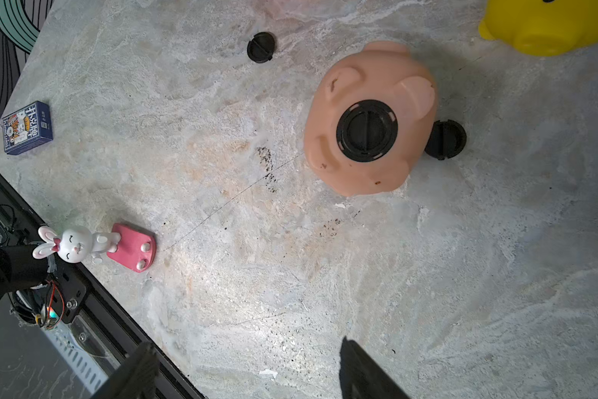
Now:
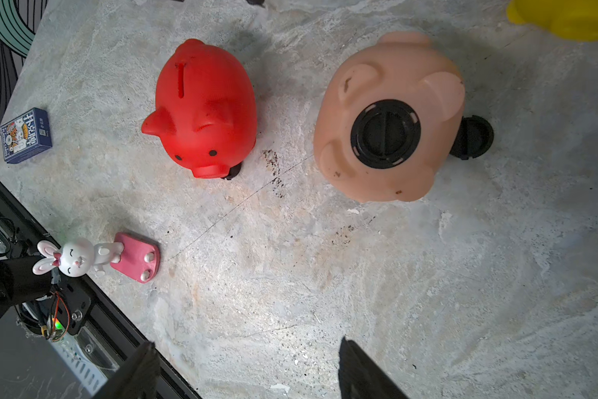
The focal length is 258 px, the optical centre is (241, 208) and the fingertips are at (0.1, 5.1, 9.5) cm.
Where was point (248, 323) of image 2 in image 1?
[239, 311]
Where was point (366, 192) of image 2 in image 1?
[349, 184]
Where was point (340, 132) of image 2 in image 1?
[327, 128]
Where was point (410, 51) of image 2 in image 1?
[390, 58]
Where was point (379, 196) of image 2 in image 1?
[361, 188]
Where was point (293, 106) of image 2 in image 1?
[287, 107]
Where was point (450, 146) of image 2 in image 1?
[424, 143]
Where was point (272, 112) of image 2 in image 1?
[267, 112]
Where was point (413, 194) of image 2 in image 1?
[390, 184]
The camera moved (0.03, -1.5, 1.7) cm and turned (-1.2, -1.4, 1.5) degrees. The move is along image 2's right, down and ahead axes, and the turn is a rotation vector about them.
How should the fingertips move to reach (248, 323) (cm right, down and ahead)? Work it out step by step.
In image 1: (239, 311)
Lens distortion: small
Corrected for the turn = (239, 311) rotated by (1.2, 1.4, -1.5) degrees = (248, 305)
Parallax in y = 305 - 323 = -18 px
Pixels from centre = 305 - 208 = 97 px
Depth = (focal length · move down - pixels from centre · move ahead) / parallax = (258 · (-1.5) - 97 · 1.7) / (-18) = (-387 - 164.9) / (-18) = -551.9 / (-18) = 30.7 cm
Right of the camera ≈ 0.8 cm
Down from the camera ≈ 12.7 cm
From the fingertips = (right, down, depth) - fingertips = (0.8, 12.7, 30.7) - (0.1, 5.1, 9.5) = (0.7, 7.6, 21.2) cm
Between the fingers? no
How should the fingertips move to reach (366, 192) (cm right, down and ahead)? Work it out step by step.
In image 1: (349, 184)
Lens distortion: small
Corrected for the turn = (349, 184) rotated by (1.2, 1.4, -1.5) degrees = (356, 175)
Parallax in y = 175 - 192 = -17 px
Pixels from centre = 175 - 208 = -33 px
Depth = (focal length · move down - pixels from centre · move ahead) / parallax = (258 · (-1.5) - (-33) · 1.7) / (-17) = (-387 - (-56.1)) / (-17) = -330.9 / (-17) = 19.5 cm
Right of the camera = (x - centre x) · depth / focal length = (366 - 241) · 19.5 / 258 = 9.4 cm
Down from the camera = (y - centre y) · depth / focal length = (192 - 208) · 19.5 / 258 = -1.2 cm
From the fingertips = (right, down, depth) - fingertips = (9.4, -1.2, 19.5) - (0.1, 5.1, 9.5) = (9.3, -6.3, 10.0) cm
Between the fingers? no
